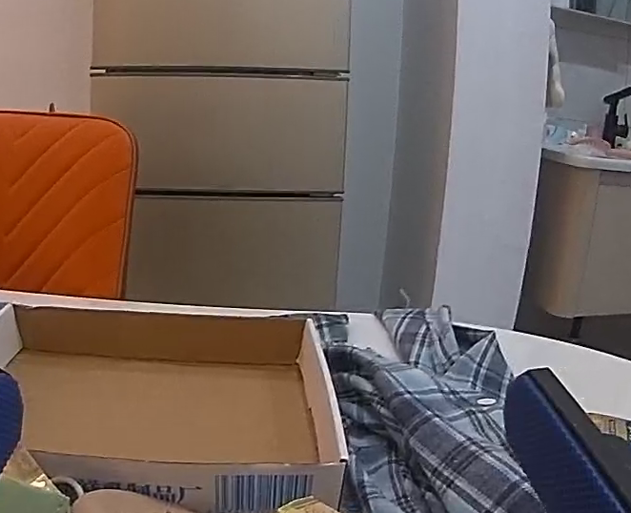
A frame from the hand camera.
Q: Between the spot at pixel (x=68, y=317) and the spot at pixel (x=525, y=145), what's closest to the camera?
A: spot at pixel (x=68, y=317)
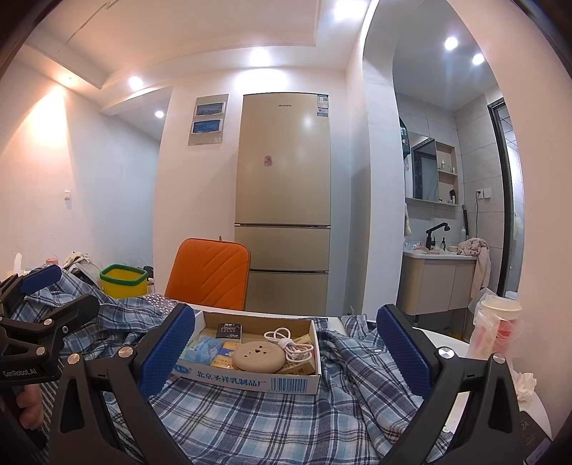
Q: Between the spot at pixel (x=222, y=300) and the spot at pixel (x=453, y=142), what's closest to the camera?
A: spot at pixel (x=222, y=300)
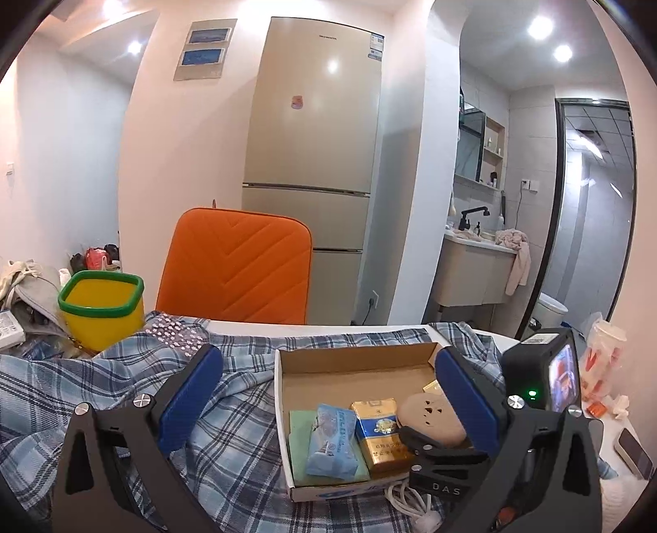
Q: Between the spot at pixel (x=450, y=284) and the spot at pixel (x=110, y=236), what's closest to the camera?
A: spot at pixel (x=450, y=284)
